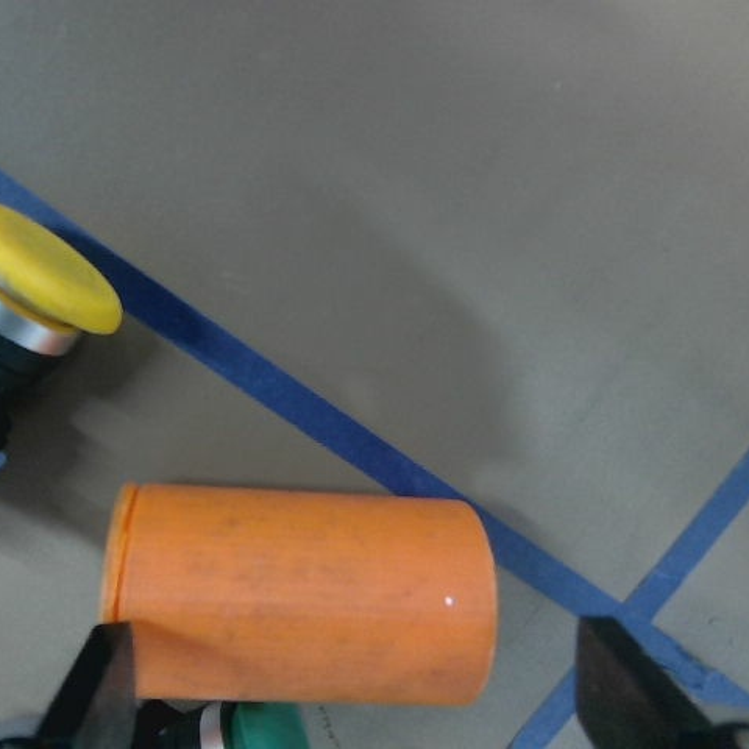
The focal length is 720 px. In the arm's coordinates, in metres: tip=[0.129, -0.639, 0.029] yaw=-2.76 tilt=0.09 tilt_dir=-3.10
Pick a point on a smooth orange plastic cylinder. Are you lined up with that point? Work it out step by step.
Smooth orange plastic cylinder: pixel (297, 593)
Spot straight below the gripper: (349, 636)
Gap right in the picture ≈ -0.012 m
Gap up in the picture ≈ 0.016 m
Picture right, in the arm's axes = (cos(yaw), sin(yaw)) = (cos(-2.76), sin(-2.76)) = (-0.928, -0.372)
Picture up, in the arm's axes = (-sin(yaw), cos(yaw)) = (0.372, -0.928)
Move = gap right * picture right + gap up * picture up = -0.012 * (-0.928, -0.372) + 0.016 * (0.372, -0.928) = (0.017, -0.010) m
New position = tip + move = (0.129, -0.639) + (0.017, -0.010) = (0.146, -0.649) m
Length of the move = sqrt(0.017^2 + (-0.010)^2) = 0.01972 m
Lined up (within 0.02 m)? 0.01972 < 0.02, so yes
